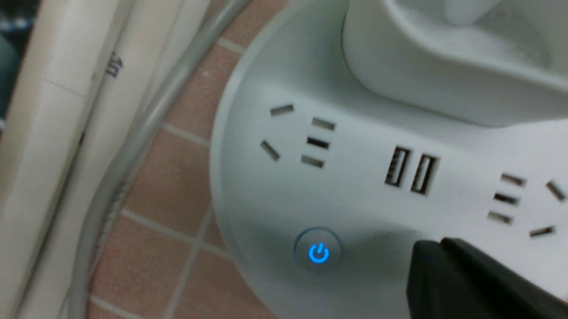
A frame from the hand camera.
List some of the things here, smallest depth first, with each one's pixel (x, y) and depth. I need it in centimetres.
1. white round power strip: [324, 186], 13.2 cm
2. white plastic cable cover: [58, 83], 13.6 cm
3. white plastic cable cover: [155, 34], 15.6 cm
4. grey cable: [140, 134], 15.8 cm

